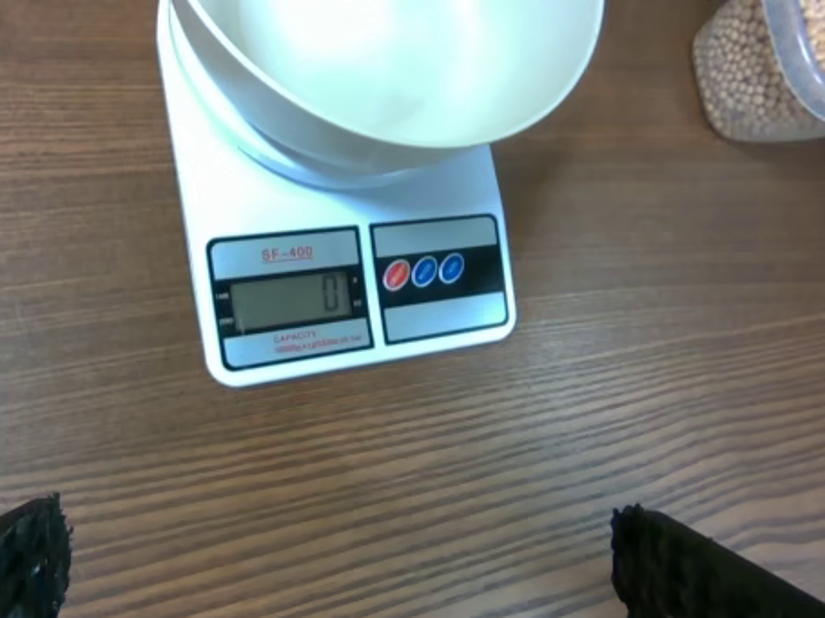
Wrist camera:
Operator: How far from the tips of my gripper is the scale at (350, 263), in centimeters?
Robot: The fingertips are 17.8cm from the scale at (350, 263).
